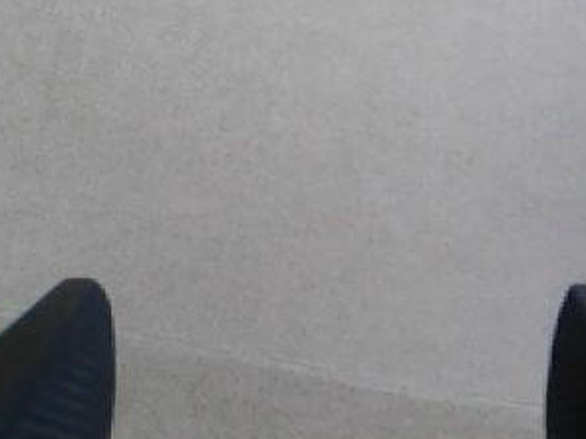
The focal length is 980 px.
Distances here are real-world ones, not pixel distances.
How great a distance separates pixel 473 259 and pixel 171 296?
0.231 ft

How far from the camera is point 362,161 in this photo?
8.77 inches

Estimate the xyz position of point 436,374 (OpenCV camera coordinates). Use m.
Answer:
(0.033, 0.035, 0.232)

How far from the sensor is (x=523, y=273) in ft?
0.738

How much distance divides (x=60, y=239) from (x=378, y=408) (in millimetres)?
84

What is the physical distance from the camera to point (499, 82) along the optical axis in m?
0.216

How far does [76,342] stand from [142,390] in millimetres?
135

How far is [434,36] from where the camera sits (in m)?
0.215

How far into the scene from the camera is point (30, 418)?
96 millimetres

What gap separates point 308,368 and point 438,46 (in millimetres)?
80

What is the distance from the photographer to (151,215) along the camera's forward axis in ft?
0.756

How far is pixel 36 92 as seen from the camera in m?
0.227

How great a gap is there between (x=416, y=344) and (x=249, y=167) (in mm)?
56

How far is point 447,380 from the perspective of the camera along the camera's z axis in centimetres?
23.2

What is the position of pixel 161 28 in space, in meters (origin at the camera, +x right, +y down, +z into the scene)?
(-0.030, -0.043, 0.221)

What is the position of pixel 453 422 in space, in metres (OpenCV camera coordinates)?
(0.037, 0.046, 0.234)

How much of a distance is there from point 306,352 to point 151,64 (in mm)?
76

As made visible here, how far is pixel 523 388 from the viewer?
0.756 feet
